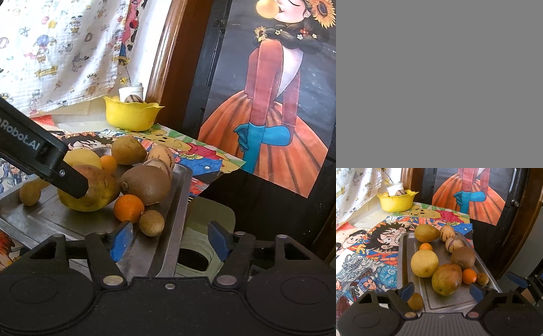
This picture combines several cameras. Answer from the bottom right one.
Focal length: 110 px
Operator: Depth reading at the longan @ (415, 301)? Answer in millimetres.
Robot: 145 mm
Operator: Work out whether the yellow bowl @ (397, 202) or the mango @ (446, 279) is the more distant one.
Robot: The yellow bowl
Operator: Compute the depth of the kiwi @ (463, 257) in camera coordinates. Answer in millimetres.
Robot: 205 mm
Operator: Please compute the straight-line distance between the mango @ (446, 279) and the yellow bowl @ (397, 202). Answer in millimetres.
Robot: 432 mm
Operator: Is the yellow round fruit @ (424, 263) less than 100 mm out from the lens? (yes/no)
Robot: No
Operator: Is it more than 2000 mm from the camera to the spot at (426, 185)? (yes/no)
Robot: No
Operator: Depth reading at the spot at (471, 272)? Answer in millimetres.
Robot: 194 mm
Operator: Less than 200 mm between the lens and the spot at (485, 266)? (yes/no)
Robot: No
